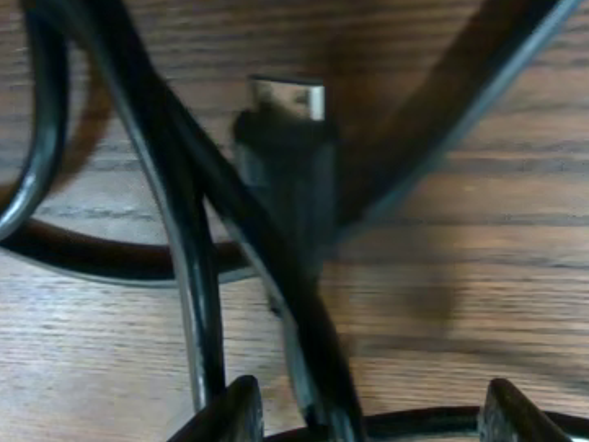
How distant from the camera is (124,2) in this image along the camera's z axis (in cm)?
9.3

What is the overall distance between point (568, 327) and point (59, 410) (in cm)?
14.7

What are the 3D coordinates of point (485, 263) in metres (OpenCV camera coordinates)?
(0.036, 0.008, 0.096)

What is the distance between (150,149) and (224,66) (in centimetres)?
1.9

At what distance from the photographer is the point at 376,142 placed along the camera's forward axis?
0.294 ft

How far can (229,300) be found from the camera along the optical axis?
121 millimetres

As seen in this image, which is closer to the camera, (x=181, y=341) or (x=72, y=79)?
(x=72, y=79)

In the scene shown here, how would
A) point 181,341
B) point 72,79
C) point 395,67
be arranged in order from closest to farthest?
point 395,67, point 72,79, point 181,341

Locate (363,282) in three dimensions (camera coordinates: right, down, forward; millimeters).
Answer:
(14, 13, 107)

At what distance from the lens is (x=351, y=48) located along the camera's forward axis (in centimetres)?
8.3

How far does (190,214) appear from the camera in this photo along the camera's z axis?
0.297 feet

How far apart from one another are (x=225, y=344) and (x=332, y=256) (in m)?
0.04

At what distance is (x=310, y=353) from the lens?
0.10 metres

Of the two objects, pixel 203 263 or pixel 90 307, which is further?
pixel 90 307

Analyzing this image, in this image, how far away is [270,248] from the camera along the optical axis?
91 millimetres

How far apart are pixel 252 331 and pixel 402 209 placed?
5.0cm

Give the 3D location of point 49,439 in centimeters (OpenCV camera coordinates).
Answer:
(-7.7, 7.0, 18.1)

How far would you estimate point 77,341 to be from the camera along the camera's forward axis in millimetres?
148

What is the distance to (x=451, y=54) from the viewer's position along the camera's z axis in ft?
0.26

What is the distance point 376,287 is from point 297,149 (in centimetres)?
3.6

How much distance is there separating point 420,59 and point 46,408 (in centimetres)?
15.4

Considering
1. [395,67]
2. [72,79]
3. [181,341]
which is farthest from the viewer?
[181,341]

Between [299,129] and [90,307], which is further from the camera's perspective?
[90,307]
